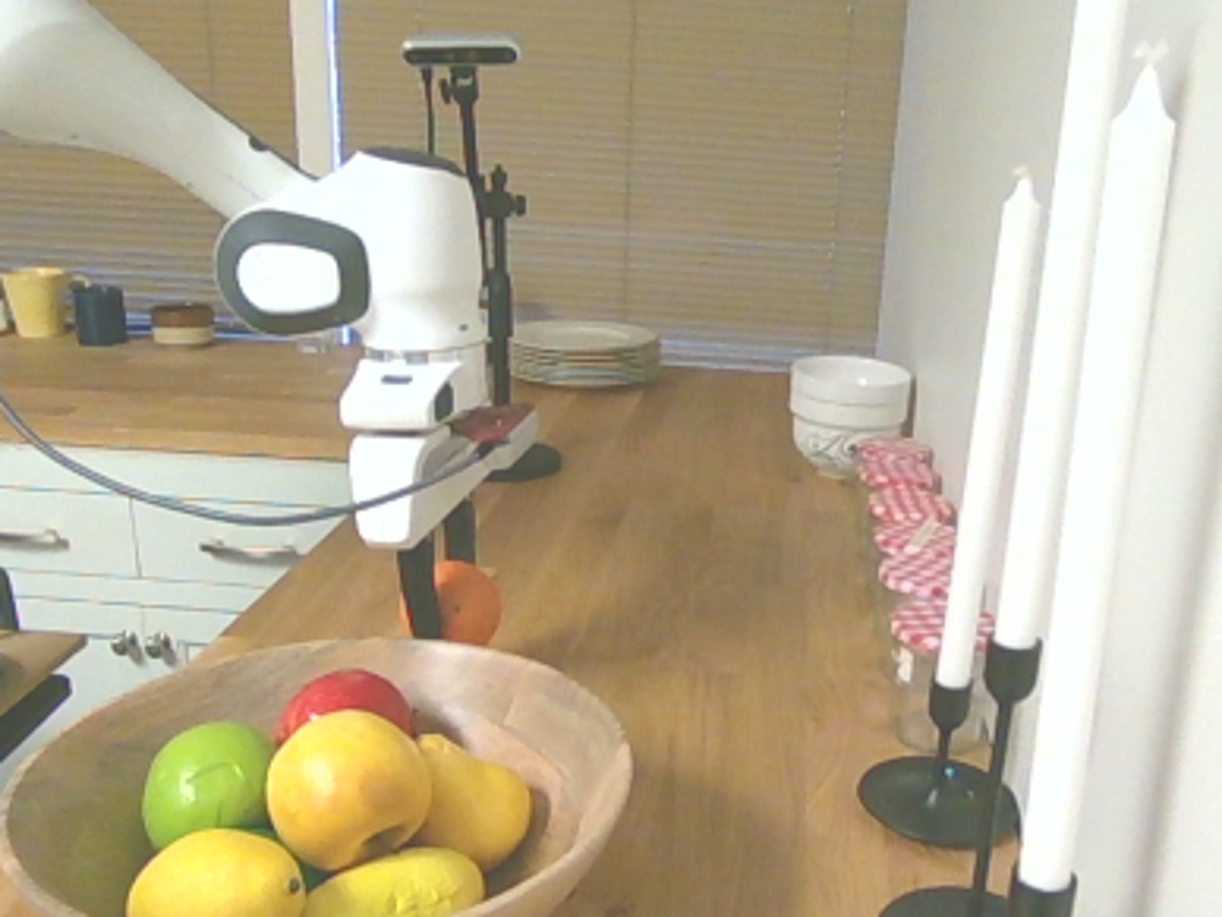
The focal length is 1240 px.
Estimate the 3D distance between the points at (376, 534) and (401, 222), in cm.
20.6
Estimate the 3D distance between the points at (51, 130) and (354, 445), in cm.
30.2
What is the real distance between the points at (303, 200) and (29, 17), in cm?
19.8
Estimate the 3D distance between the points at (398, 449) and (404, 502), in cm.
3.5
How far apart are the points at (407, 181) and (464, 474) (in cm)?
22.0
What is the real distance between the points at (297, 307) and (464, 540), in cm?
22.6
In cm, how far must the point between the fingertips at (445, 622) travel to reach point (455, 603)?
3.1
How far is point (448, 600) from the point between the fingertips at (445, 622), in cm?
3.3
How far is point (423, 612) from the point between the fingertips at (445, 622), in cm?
5.1
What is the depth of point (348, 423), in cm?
81.6
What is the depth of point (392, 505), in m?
0.81
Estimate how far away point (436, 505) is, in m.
0.87
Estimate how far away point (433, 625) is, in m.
0.90
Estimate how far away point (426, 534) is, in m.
0.87
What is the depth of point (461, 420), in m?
0.88
